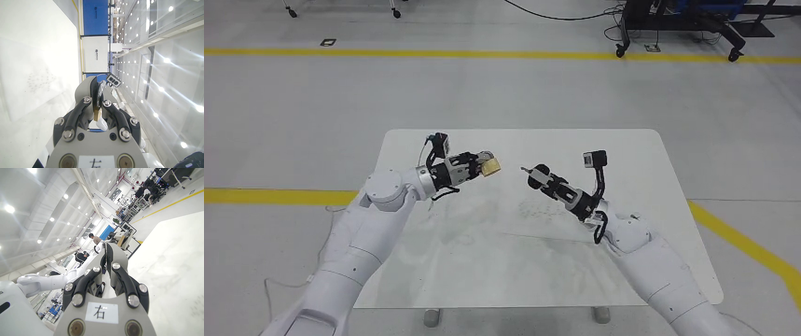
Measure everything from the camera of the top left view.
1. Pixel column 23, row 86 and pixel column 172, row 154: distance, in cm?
831.5 cm
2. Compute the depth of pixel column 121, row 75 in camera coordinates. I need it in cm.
983.6 cm
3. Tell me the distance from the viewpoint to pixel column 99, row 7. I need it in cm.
255.1 cm
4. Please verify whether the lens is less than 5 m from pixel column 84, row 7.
yes
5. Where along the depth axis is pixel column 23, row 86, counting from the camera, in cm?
20.4 cm
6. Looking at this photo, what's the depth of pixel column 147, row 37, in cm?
580.8 cm
